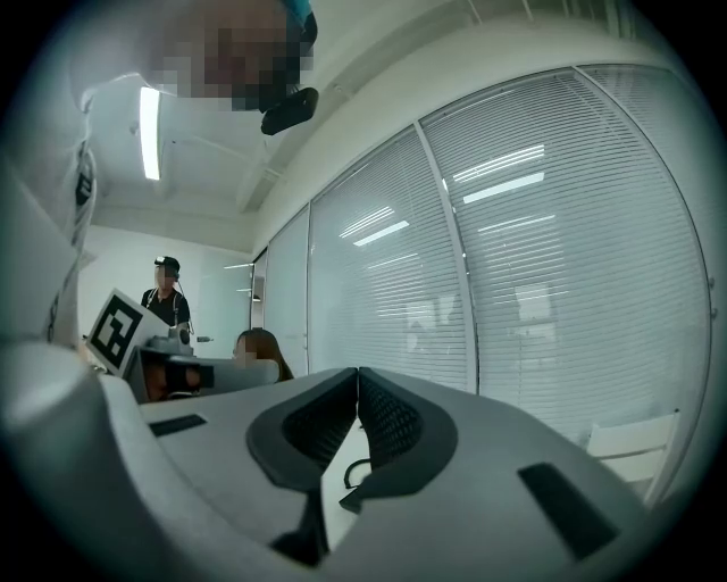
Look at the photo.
1. Is the spot at (x=377, y=296) in front of the spot at (x=237, y=304), as seen from the camera?
Yep
2. Which one's further back, the spot at (x=329, y=142) or the spot at (x=302, y=382)?
spot at (x=329, y=142)
3. the spot at (x=326, y=309) or the spot at (x=242, y=287) nearer to camera
spot at (x=326, y=309)
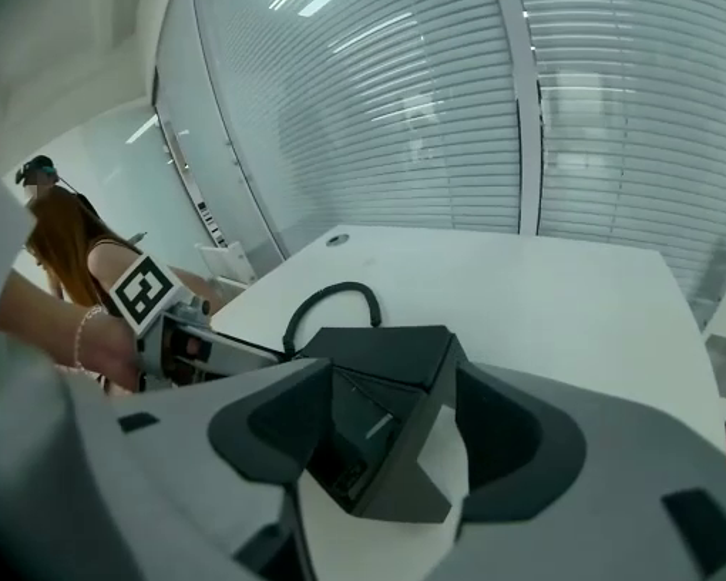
4. Is the spot at (x=486, y=351) in front of the spot at (x=403, y=267), as seen from the camera?
Yep
5. Which one's further back, the spot at (x=420, y=288) or the spot at (x=537, y=366)?
spot at (x=420, y=288)
6. the spot at (x=207, y=251) or the spot at (x=293, y=288) nearer to camera
spot at (x=293, y=288)
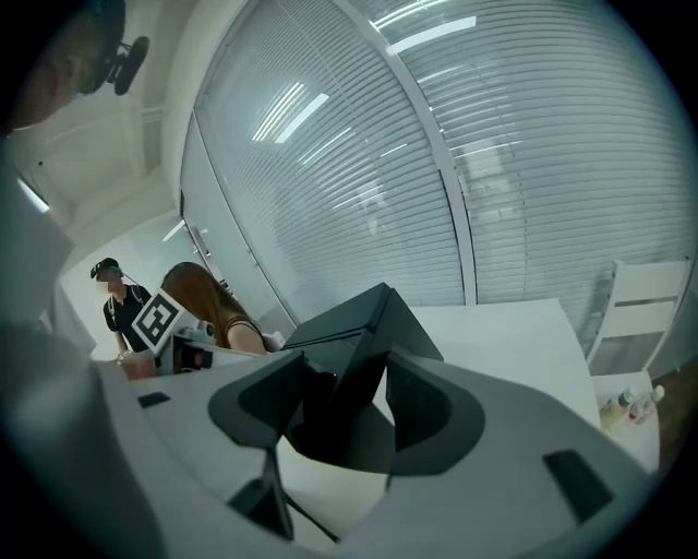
7. Is the spot at (x=251, y=246) in front of the spot at (x=473, y=237), as seen from the camera?
Nope
8. Which one's further back, the spot at (x=464, y=230) or the spot at (x=346, y=252)?
spot at (x=346, y=252)
9. the spot at (x=227, y=296) or the spot at (x=235, y=197) nearer to camera
spot at (x=227, y=296)
